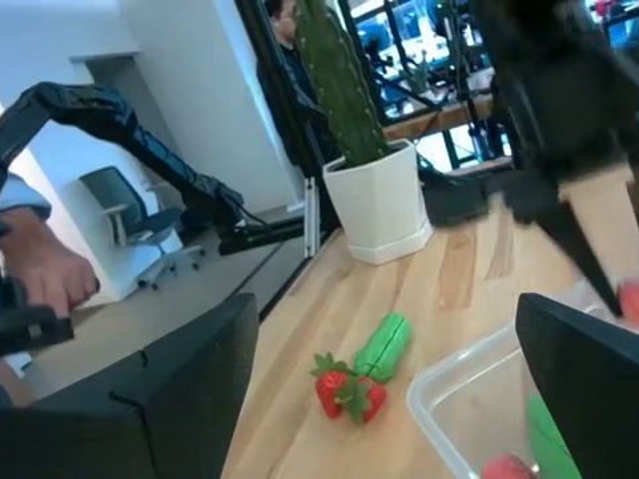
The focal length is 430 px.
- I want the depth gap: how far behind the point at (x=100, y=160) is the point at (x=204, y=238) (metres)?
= 0.74
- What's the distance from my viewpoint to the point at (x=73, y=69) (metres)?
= 3.79
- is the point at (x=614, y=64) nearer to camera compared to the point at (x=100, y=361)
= yes
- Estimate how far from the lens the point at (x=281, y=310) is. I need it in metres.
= 0.59
